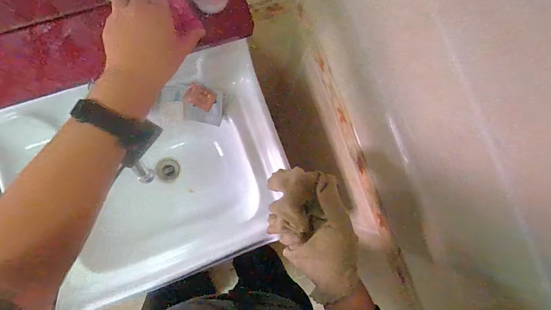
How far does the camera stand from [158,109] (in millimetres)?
749

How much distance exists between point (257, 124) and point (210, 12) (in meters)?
0.313

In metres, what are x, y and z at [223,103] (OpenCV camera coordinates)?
(-0.131, -0.129, 0.754)

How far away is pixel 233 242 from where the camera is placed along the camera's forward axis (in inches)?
28.83

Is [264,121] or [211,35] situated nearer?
[211,35]

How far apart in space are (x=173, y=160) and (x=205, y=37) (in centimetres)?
40.9

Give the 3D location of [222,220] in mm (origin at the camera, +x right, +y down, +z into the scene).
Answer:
(-134, 164, 760)

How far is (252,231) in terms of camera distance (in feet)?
2.377

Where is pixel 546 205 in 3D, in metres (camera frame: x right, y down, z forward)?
(0.220, 0.041, 0.246)

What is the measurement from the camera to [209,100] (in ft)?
2.482

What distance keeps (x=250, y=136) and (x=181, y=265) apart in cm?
35.4

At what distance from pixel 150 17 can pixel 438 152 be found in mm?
445

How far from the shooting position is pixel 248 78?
72.1 cm

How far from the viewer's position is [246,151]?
29.60 inches

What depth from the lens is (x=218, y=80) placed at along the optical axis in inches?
29.15

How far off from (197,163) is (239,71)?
0.848ft

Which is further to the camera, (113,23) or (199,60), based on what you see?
(199,60)

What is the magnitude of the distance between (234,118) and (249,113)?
4.2 centimetres

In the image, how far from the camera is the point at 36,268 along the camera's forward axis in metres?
0.309

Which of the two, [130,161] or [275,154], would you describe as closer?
[130,161]

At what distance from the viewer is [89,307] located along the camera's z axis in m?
0.637

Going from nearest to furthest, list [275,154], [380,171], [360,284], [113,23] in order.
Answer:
[113,23] < [360,284] < [380,171] < [275,154]

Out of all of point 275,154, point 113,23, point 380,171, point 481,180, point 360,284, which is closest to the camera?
point 481,180
